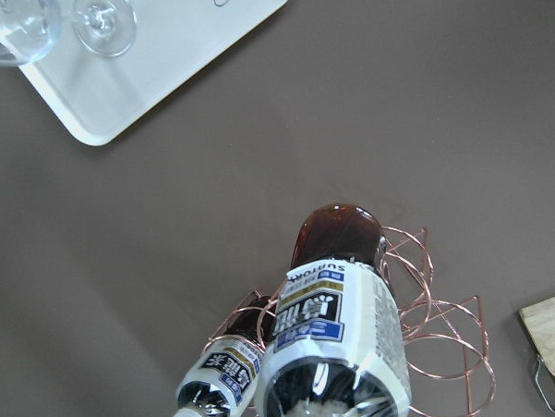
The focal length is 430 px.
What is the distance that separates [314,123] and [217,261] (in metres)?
0.207

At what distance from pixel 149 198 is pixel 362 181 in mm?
251

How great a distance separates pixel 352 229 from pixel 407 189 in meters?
0.223

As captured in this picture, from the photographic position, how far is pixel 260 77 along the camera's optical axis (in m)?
0.440

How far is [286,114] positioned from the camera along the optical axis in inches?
17.66

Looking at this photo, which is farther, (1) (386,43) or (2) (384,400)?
(1) (386,43)

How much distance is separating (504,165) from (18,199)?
1.871 ft

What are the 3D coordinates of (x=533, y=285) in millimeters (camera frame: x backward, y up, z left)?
(-466, -85, -283)

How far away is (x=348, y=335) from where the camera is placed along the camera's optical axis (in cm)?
16.4

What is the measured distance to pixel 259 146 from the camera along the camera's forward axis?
0.466 m

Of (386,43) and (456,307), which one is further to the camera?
(456,307)

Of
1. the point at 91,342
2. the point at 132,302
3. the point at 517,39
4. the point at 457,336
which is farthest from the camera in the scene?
the point at 91,342

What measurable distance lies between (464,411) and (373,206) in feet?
1.000

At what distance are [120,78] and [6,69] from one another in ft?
0.451

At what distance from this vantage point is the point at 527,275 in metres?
0.464

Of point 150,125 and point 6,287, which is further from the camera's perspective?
point 6,287

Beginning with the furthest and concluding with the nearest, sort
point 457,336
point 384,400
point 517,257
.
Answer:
point 457,336, point 517,257, point 384,400

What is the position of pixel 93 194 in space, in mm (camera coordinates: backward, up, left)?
(-523, 17, 223)

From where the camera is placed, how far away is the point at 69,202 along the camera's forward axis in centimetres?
53.3

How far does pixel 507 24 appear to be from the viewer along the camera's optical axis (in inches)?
15.15

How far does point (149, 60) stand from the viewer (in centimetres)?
45.2

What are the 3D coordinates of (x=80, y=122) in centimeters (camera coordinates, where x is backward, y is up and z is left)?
(-49.0, 9.8, 22.4)

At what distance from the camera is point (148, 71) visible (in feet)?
1.498
